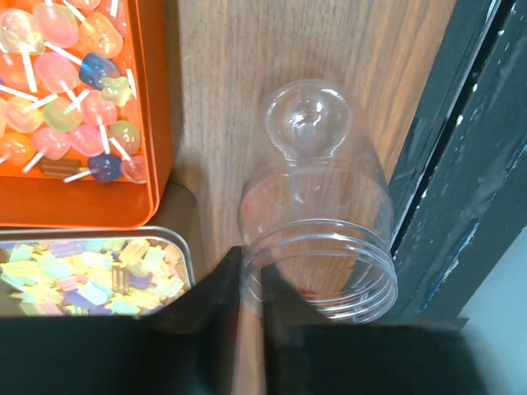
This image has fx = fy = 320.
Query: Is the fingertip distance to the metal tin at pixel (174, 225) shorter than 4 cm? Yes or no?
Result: no
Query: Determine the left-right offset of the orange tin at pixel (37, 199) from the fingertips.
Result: From here, 14.6 cm to the left.
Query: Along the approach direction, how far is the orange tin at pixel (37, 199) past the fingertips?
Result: The orange tin at pixel (37, 199): 6.2 cm.
